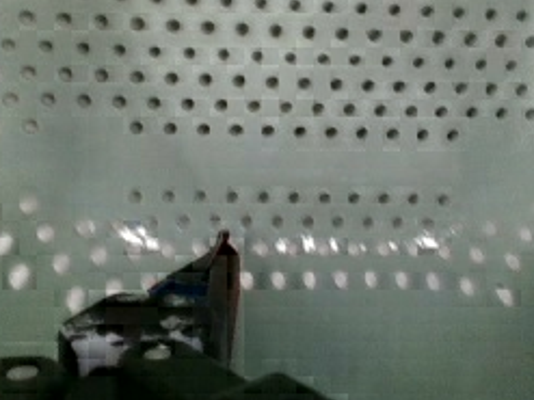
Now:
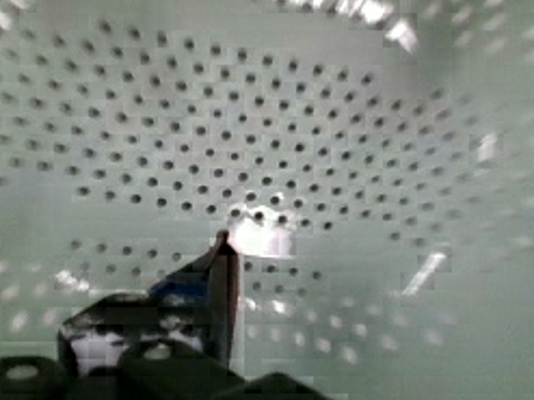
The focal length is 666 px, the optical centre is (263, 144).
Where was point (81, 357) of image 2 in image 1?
on the gripper
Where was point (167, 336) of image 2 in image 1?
on the gripper
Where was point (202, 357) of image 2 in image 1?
on the gripper
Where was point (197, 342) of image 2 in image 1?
on the gripper
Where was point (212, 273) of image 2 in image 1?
on the gripper
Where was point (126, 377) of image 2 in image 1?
on the gripper
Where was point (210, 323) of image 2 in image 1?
on the gripper
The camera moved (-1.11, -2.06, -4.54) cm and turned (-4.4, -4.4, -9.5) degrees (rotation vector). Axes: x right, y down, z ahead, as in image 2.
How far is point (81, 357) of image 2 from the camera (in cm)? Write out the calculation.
In image 1: it moves with the camera, so can't triangulate
Estimated depth ≈ 10.6 cm
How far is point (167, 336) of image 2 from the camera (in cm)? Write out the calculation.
In image 1: it moves with the camera, so can't triangulate
Estimated depth ≈ 10.9 cm
